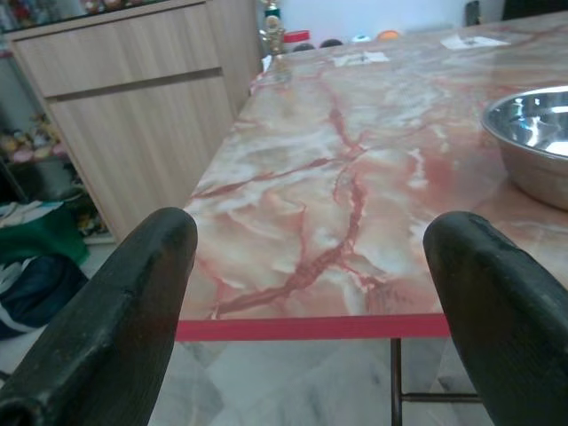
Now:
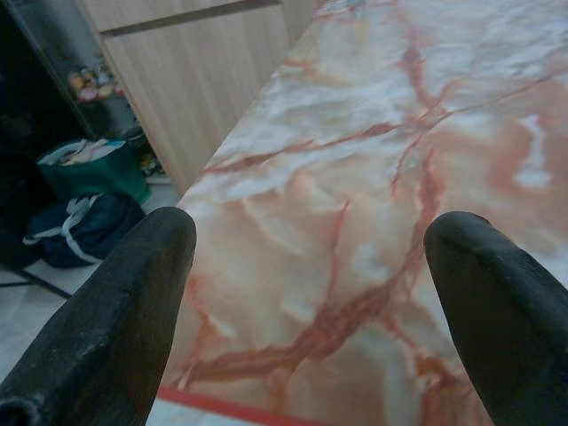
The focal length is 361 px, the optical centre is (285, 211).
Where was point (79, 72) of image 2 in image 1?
[12, 135]
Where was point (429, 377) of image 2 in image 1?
[369, 285]
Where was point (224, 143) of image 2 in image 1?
[203, 178]
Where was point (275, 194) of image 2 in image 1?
[252, 207]
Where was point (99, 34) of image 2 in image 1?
[44, 99]
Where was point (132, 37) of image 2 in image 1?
[79, 102]
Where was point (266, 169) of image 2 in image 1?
[242, 192]
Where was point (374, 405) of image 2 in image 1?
[339, 303]
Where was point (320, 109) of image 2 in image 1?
[274, 152]
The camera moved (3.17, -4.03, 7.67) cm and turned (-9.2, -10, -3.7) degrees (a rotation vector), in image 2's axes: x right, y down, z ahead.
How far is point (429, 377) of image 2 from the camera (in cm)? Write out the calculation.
In image 1: (369, 285)
Lens distortion: small
With the camera's turn undone = (369, 285) rotated by (9.2, 10, 3.7) degrees = (433, 236)
Shift in y = 236 - 377 = -141 px
Pixels from centre = 236 - 211 = 25 px
Depth = (focal length * move down - pixels from centre * move ahead) / shift = (361 * (-4.03) - 25 * 7.67) / (-141) = (-1454.83 - 191.75) / (-141) = -1646.58 / (-141) = 11.7 cm
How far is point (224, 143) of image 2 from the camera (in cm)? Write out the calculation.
In image 1: (203, 178)
Lens distortion: small
With the camera's turn undone = (203, 178) rotated by (9.2, 10, 3.7) degrees = (270, 116)
Shift in x = 270 - 224 = 46 px
Pixels from centre = 270 - 285 = -15 px
Depth = (focal length * move right - pixels from centre * move ahead) / shift = (361 * 3.17 - (-15) * 7.67) / 46 = (1144.37 - (-115.05)) / 46 = 1259.42 / 46 = 27.4 cm
